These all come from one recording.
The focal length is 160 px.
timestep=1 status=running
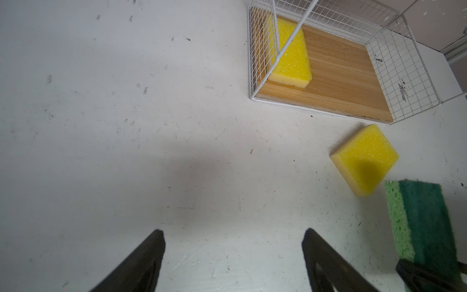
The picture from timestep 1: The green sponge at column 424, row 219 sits 222 mm from the gripper's fingertips.
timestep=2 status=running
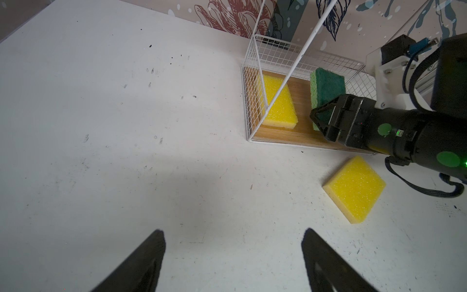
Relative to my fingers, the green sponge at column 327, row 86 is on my right.
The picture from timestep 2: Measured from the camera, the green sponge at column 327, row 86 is 314 mm away.
